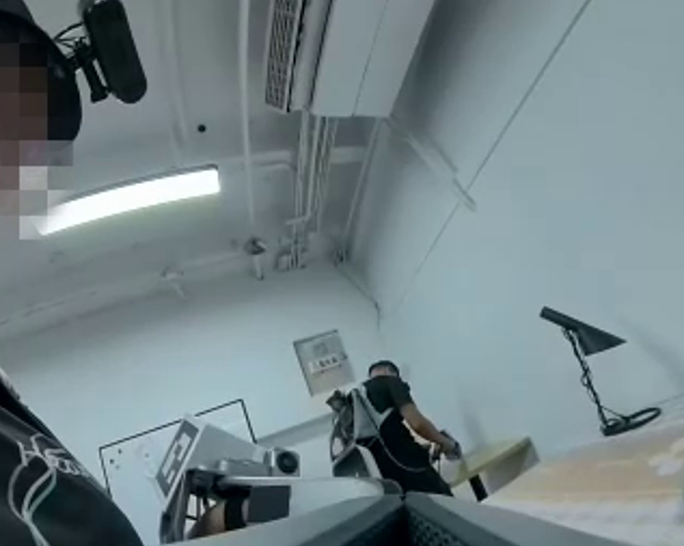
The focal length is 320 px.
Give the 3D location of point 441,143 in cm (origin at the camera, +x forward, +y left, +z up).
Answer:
(190.5, -57.4, 80.4)

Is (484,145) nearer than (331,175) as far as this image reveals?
Yes

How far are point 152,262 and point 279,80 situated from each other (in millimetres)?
2062

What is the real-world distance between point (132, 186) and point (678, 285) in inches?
105.75

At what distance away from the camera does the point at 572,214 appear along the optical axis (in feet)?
3.825

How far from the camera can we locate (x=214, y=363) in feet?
9.440

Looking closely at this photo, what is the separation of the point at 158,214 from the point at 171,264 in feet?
1.612

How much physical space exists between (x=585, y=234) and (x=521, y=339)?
694 mm

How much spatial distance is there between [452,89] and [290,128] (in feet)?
4.098

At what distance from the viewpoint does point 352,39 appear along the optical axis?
1.591m

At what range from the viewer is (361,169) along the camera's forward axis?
2.732 meters

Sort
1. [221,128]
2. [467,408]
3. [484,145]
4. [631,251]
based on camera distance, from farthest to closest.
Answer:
[221,128] → [467,408] → [484,145] → [631,251]

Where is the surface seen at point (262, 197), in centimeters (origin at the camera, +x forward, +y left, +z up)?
(283.0, 67.8, 64.3)

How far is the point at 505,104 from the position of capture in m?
1.387

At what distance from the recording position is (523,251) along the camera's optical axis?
146.2 centimetres

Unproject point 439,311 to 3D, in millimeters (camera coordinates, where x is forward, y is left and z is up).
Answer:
(2251, -692, -269)

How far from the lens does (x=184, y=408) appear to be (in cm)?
263.6

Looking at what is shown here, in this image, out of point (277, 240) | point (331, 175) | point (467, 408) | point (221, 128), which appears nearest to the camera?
point (467, 408)

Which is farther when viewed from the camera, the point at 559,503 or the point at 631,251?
the point at 631,251

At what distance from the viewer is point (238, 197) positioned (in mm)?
2820

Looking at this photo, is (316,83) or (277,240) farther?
(277,240)

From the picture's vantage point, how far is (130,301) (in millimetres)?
3101

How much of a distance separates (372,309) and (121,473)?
8.627ft
